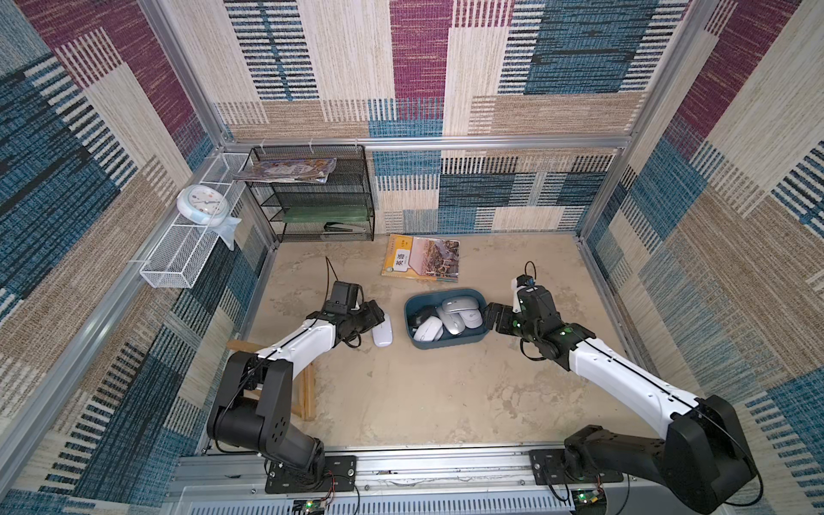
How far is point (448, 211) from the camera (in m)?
1.188
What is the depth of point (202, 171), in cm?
85.2
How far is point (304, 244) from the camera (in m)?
1.224
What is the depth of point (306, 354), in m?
0.558
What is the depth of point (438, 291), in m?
1.079
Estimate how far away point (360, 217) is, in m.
1.018
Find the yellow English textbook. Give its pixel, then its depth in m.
(430, 258), 1.145 m
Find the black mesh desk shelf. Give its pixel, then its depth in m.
(300, 191), 1.094 m
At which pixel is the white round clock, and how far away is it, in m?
(199, 204), 0.761 m
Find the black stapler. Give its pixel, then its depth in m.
(330, 226), 1.112 m
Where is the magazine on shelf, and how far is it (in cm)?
(316, 170), 88.7 cm
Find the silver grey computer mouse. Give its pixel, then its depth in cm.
(455, 304), 98.7 cm
